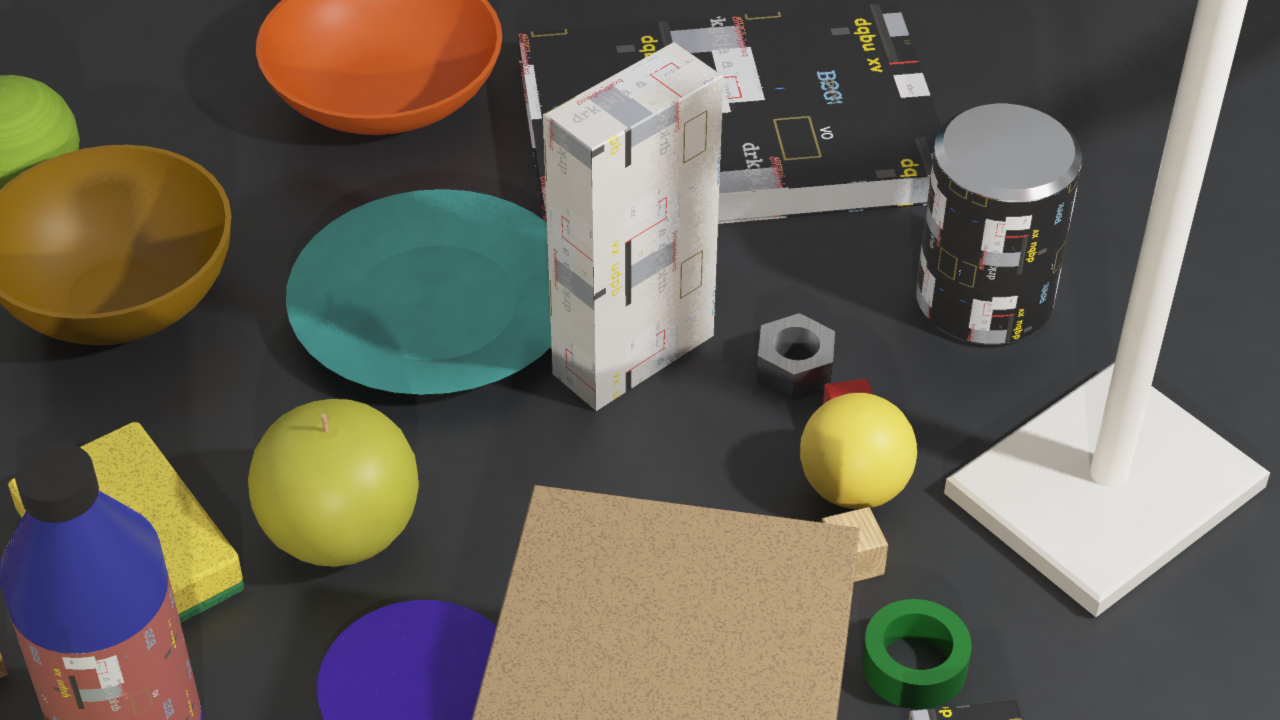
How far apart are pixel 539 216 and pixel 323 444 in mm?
263

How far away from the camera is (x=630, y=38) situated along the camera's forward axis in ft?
4.28

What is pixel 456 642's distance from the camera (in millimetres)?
1019

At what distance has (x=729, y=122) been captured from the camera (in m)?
1.25

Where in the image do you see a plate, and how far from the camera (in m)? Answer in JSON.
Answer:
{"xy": [425, 292], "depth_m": 1.180}

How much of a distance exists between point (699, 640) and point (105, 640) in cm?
24.1

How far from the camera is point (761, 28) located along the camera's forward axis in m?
1.31

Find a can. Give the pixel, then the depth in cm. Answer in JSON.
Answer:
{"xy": [996, 223], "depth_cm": 109.2}

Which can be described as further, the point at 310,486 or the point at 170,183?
the point at 170,183

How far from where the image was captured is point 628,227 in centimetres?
105.2

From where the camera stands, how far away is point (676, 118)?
1029 millimetres

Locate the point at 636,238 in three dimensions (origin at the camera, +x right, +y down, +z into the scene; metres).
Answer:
(-0.002, -0.059, 1.062)

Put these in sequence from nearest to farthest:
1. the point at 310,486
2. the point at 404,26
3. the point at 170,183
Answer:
the point at 310,486 < the point at 170,183 < the point at 404,26

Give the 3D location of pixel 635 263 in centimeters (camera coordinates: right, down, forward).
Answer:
(-0.2, -4.7, 107.4)

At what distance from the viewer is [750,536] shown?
3.095 feet

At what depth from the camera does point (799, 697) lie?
885 mm

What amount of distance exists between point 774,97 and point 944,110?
10.6 cm

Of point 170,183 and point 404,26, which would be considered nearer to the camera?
point 170,183

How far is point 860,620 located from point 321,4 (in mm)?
530
